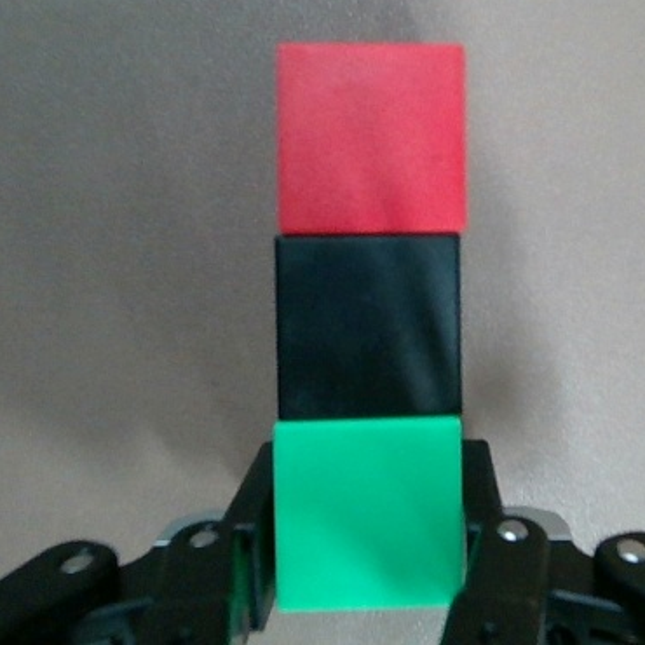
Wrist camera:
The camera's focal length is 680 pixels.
breadth of the green cube @ (370,518) - 34 millimeters
